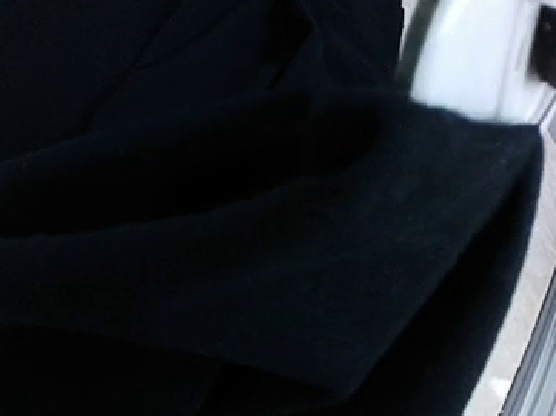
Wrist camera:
As seen in the photo, which lies farther from the camera: point (262,76) or point (17,5)?
Point (262,76).
What's the distance to point (257,40) from the camera position? I need it in cm. Roughly is fine.
33cm.
In the actual world, point (194,59) is how far from point (262,76)? I need it in cm. Roughly is fine.
4cm.
Say whether point (154,63) is located less than 20cm from the camera that shot this. Reply YES or NO.
NO.
Point (384,70) and point (153,56): which of them is farther from the lens?
Point (384,70).
Point (194,59) is how far from the camera? I need it in cm. Roughly is fine.
29cm.
